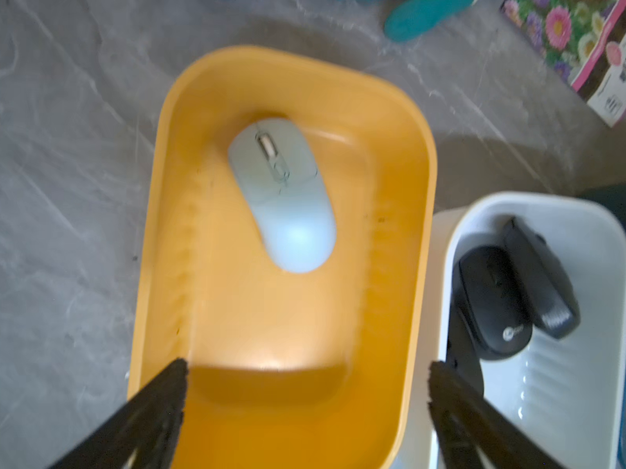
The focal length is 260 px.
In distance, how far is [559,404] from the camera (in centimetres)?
24.1

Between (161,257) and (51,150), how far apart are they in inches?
4.79

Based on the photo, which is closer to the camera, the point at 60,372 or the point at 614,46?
the point at 60,372

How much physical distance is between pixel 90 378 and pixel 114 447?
17.9cm

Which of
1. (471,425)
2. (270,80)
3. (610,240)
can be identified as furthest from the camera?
(610,240)

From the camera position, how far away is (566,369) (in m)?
0.239

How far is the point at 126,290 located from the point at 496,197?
0.877 feet

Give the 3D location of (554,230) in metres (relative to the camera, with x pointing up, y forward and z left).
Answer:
(0.004, 0.240, -0.212)

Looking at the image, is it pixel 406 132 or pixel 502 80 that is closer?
pixel 406 132

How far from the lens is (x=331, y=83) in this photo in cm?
15.9

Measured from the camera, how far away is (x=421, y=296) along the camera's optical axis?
0.559 ft

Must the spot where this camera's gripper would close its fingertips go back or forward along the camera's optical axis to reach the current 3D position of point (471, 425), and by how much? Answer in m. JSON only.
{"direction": "back", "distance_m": 0.023}

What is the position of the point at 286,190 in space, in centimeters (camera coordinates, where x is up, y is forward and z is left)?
(2.8, 17.5, 1.8)

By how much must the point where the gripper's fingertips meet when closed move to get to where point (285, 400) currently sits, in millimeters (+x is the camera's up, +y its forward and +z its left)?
(-80, 122, 20)

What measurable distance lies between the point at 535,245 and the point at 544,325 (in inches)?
2.34

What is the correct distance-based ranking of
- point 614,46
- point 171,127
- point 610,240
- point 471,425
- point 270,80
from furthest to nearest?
point 614,46 > point 610,240 > point 270,80 > point 171,127 > point 471,425

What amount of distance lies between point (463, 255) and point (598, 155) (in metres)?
0.189

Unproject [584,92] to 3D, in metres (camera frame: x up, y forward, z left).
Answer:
(0.136, 0.275, -0.277)

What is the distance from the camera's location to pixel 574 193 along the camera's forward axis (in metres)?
0.278

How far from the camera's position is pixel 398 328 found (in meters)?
0.186

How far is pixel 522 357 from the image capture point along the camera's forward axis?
26.8 centimetres

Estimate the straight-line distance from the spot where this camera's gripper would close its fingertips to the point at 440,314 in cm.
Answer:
11.5

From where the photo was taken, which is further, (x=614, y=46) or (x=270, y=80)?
(x=614, y=46)

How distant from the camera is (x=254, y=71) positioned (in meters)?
0.148

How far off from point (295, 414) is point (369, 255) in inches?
5.33

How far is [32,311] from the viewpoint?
177 millimetres

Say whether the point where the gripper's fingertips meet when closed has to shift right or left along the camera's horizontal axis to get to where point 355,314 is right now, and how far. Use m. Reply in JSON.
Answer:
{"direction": "right", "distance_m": 0.039}
